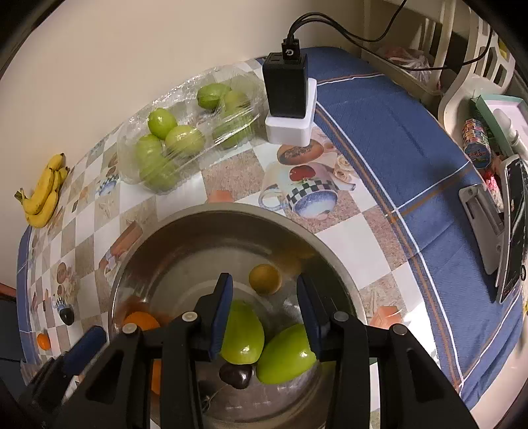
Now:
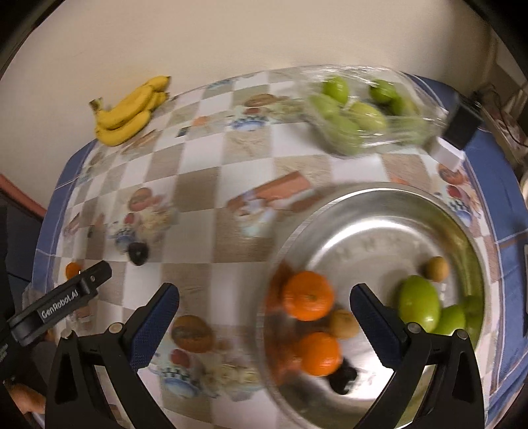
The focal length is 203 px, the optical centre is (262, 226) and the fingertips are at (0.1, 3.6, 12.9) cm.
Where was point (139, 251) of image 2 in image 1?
[65, 315]
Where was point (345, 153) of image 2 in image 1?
[167, 187]
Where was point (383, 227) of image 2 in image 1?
[202, 252]
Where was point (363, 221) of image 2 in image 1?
[181, 253]
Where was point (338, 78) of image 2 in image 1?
[156, 111]
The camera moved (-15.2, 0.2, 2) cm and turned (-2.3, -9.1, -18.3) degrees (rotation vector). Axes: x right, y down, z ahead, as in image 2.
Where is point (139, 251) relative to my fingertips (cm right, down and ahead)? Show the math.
In image 1: (65, 315)
Lens distortion: too large to triangulate
Depth by eye ≈ 20.2 cm
Right of the camera ≈ -14.3 cm
Down from the camera ≈ 2.9 cm
From the fingertips = (right, down, depth) − fingertips = (-14.3, 2.9, 20.2) − (0.1, 3.6, 12.9) = (-14.4, -0.7, 7.3) cm
Between the fingers? no
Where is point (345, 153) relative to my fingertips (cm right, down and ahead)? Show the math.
In image 1: (167, 187)
Lens distortion: too large to triangulate
Depth by eye ≈ 20.6 cm
Right of the camera ≈ 9.3 cm
Down from the camera ≈ -8.3 cm
From the fingertips = (right, down, depth) − fingertips = (9.3, -8.3, 20.6) − (0.1, 3.6, 12.9) = (9.2, -11.9, 7.7) cm
Between the fingers? no
